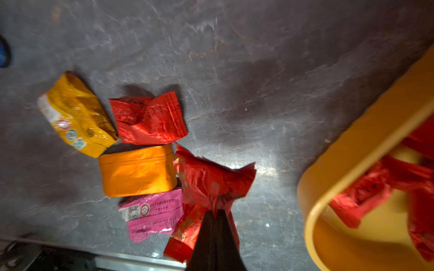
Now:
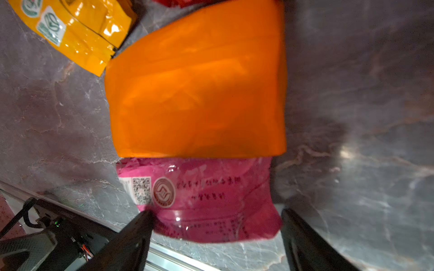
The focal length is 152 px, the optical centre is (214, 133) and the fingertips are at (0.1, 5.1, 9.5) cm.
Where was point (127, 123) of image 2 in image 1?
[114, 183]
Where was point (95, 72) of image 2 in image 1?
[93, 156]
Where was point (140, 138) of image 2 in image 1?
[120, 188]
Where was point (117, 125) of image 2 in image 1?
[109, 184]
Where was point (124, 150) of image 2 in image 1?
[113, 194]
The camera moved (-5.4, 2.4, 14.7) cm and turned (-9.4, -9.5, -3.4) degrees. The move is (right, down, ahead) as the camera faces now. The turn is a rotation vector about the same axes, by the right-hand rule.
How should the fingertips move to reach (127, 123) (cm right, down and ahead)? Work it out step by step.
In image 1: (114, 183)
Lens distortion: small, but non-square pixels can throw off triangulation
Depth by eye ≈ 7.9 cm
Right of the camera = (x - centre x) * depth / focal length = (127 - 214) * 7.9 / 152 = -4.5 cm
Down from the camera = (y - centre y) * depth / focal length = (123 - 133) * 7.9 / 152 = -0.5 cm
Offset = (right, down, depth) - fingertips = (-4.5, -0.5, 7.9) - (0.1, 5.1, 9.5) = (-4.6, -5.6, -1.6) cm
If I closed now, would that point be between the fingertips? no
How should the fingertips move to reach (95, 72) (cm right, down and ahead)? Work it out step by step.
In image 1: (93, 156)
Lens distortion: small, but non-square pixels can throw off triangulation
Depth by eye ≈ 11.0 cm
Right of the camera ≈ -8.6 cm
Down from the camera ≈ -4.1 cm
Offset = (right, down, depth) - fingertips = (-8.6, -4.1, 11.0) - (0.1, 5.1, 9.5) = (-8.7, -9.2, 1.5) cm
If I closed now, would that point be between the fingertips? no
